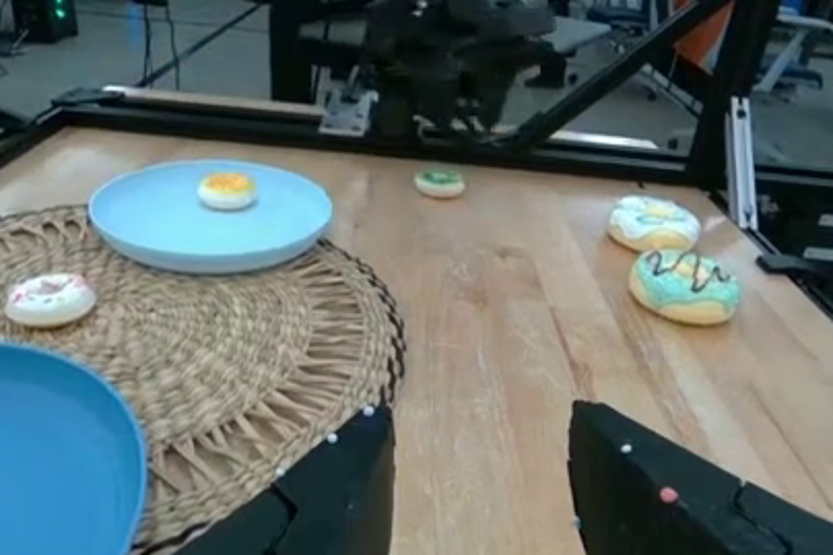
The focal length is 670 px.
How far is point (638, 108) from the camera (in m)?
3.61
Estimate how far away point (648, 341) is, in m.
0.47
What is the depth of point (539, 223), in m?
0.63
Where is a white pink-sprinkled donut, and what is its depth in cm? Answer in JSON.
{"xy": [48, 300], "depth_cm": 39.7}
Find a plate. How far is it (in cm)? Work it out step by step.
Position in the image: (157, 225)
Edge pixels: (89, 216), (330, 216)
Size in the image = 330 − 89 = 241 px
Physical size ≈ 17.9 cm
Depth = focal length × physical size ÷ size in the image = 670 × 17.9 ÷ 241 = 49.8 cm
